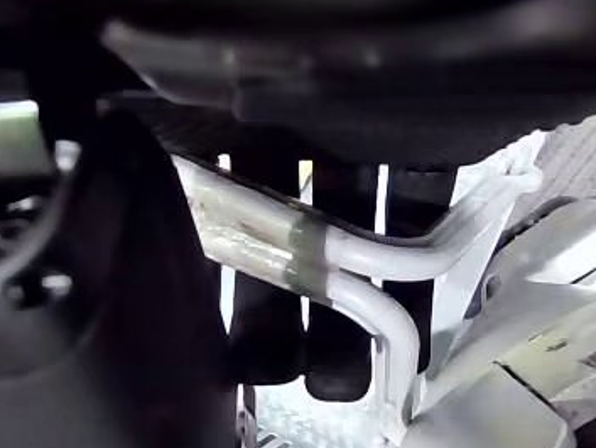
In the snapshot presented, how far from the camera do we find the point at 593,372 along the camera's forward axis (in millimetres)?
138

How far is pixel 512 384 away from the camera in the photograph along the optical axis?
5.40 inches

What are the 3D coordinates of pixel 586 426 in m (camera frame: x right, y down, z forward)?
(0.073, 0.051, 0.119)

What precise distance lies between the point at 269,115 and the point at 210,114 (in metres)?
0.013

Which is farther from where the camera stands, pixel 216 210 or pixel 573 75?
pixel 216 210

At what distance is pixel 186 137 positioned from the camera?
3.08 inches

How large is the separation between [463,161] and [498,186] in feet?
0.097

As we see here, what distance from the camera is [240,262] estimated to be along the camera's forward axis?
90 mm

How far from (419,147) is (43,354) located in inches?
1.92

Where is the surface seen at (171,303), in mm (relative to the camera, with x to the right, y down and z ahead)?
(-14, 9, 59)

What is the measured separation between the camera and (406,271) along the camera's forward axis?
0.279ft

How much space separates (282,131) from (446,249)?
0.122 ft

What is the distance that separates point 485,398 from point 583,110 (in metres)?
0.100

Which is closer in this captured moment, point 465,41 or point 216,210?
point 465,41

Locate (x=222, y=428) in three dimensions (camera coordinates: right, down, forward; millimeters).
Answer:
(-10, 28, 71)

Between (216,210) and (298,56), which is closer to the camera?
(298,56)

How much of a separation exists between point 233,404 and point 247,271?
24 millimetres

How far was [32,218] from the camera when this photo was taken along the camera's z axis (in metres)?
0.050

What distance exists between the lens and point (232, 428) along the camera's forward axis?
7.5 cm

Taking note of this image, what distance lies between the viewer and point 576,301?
201 millimetres

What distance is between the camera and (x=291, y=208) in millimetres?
84
